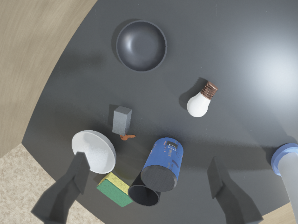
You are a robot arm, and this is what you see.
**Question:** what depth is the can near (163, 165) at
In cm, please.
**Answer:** 32.1 centimetres

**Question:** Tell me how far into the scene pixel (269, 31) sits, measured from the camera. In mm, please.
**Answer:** 263 millimetres

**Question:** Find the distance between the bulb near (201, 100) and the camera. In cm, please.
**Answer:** 32.2 centimetres

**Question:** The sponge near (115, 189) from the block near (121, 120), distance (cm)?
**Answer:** 23.9 centimetres

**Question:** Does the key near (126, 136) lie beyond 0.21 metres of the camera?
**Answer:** yes

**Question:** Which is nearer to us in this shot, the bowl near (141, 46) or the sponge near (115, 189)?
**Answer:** the bowl

